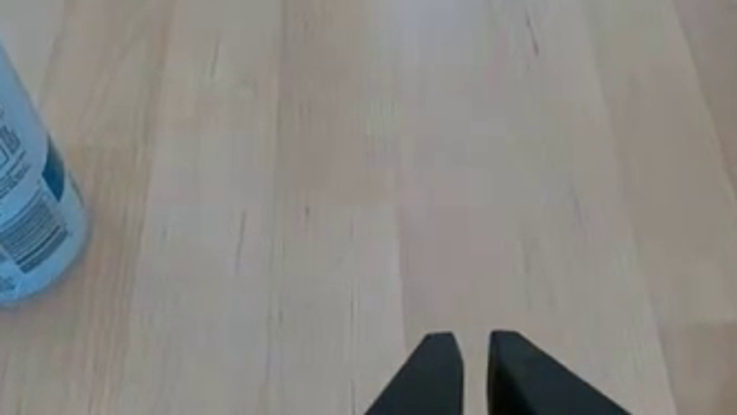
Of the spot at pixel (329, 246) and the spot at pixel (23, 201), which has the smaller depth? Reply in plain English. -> Looks like the spot at pixel (23, 201).
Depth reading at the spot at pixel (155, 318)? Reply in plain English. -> 24.7 cm.
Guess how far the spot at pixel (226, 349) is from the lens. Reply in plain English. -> About 24.2 cm.
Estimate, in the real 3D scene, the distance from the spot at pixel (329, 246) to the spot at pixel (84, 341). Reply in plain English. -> That's roughly 9.0 cm.
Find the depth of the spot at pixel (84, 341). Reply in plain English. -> 24.2 cm from the camera.
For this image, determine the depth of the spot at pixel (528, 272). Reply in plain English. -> Depth: 26.4 cm.
